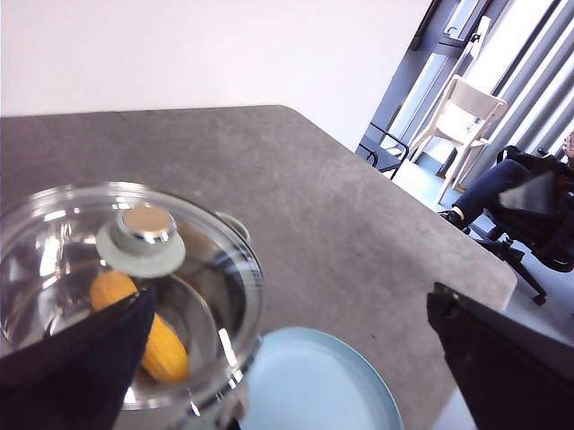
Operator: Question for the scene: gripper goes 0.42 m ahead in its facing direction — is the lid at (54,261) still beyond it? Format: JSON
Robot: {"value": false}
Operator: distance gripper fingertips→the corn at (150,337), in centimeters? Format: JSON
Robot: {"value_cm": 5.0}
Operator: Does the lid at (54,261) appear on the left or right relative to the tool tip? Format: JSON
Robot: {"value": "left"}
